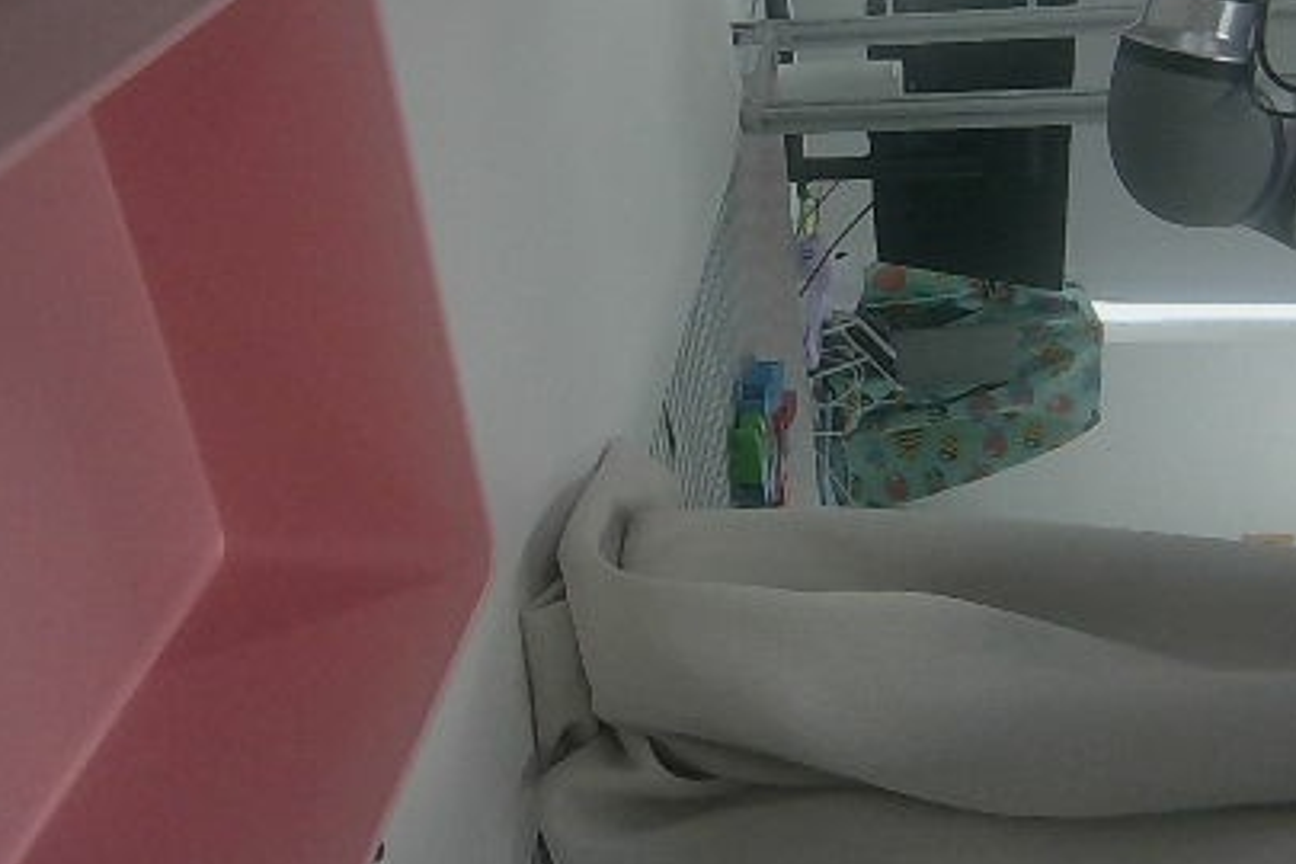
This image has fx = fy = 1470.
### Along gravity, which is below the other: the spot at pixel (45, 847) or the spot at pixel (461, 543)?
the spot at pixel (45, 847)

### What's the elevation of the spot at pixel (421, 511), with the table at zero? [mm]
approx. 78 millimeters

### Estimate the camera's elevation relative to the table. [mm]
approx. 273 millimeters

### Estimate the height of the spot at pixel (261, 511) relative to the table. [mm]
approx. 18 millimeters

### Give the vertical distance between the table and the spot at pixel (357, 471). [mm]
approx. 58 millimeters

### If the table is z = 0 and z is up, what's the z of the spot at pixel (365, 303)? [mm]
approx. 76 millimeters

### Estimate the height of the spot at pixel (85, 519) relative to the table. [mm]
approx. 0 millimeters

